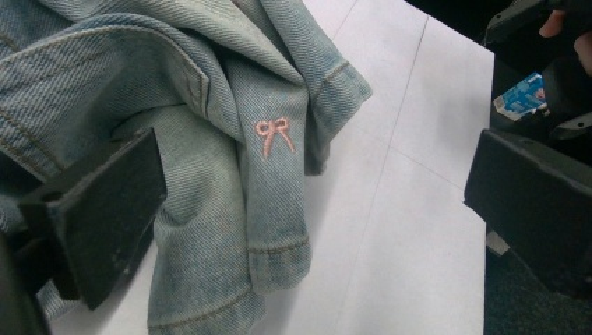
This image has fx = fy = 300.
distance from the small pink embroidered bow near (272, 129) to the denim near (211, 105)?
The 3D distance between the small pink embroidered bow near (272, 129) and the denim near (211, 105) comes to 1.1 in.
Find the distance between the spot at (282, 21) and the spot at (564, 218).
The estimated distance from the spot at (564, 218) to the spot at (282, 21) is 4.7 in.
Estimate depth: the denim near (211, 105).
Along the camera's viewing axis, the denim near (211, 105) is 5.0 in out.
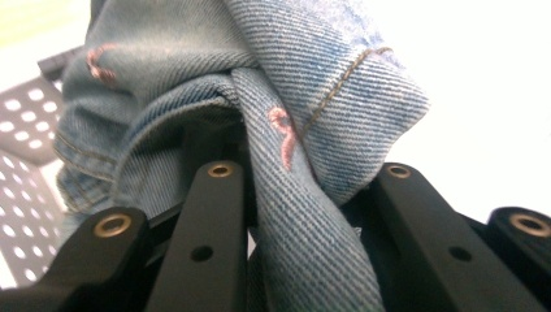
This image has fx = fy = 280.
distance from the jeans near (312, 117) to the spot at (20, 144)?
The 3D distance between the jeans near (312, 117) and the spot at (20, 144) comes to 10.3 in.
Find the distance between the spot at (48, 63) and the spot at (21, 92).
The estimated distance from the spot at (21, 92) to the spot at (48, 63) is 1.1 in.
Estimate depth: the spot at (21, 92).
Along the camera's viewing axis, the spot at (21, 92) is 7.8 in out.
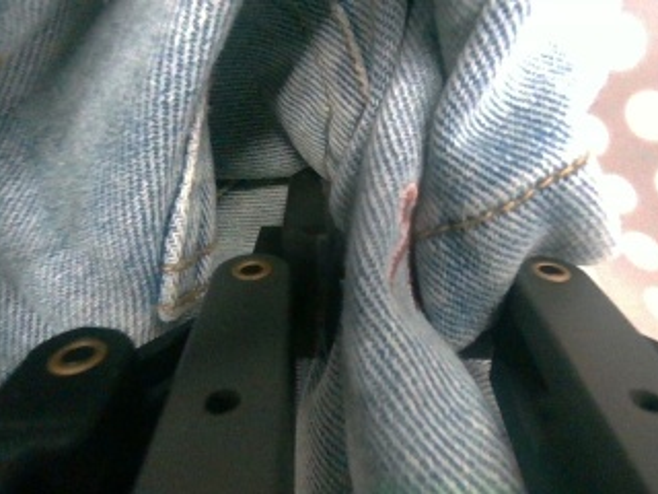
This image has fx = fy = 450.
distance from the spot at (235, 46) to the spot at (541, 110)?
The 3D distance between the spot at (235, 46) and the spot at (541, 110) comes to 2.6 in.
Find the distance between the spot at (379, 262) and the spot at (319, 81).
The estimated distance from the spot at (319, 81) to the spot at (379, 262) is 1.6 in.
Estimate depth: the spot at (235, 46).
Along the camera's viewing axis, the spot at (235, 46) is 3.9 in out.
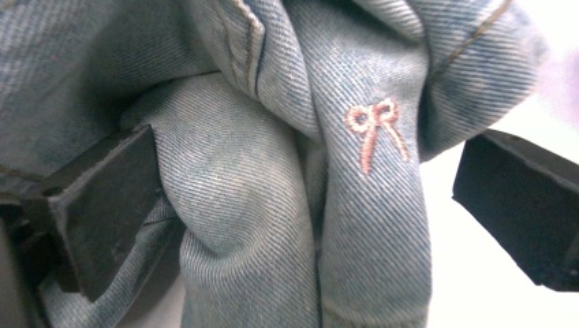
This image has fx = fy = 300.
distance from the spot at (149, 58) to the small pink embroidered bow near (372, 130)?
The 3D distance between the spot at (149, 58) and the small pink embroidered bow near (372, 130) comes to 2.8 in.
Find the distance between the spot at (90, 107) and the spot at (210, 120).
The estimated distance from the spot at (210, 120) to the spot at (90, 107) is 1.4 in.
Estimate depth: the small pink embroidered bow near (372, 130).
Along the camera's viewing axis, the small pink embroidered bow near (372, 130) is 2.6 in out.
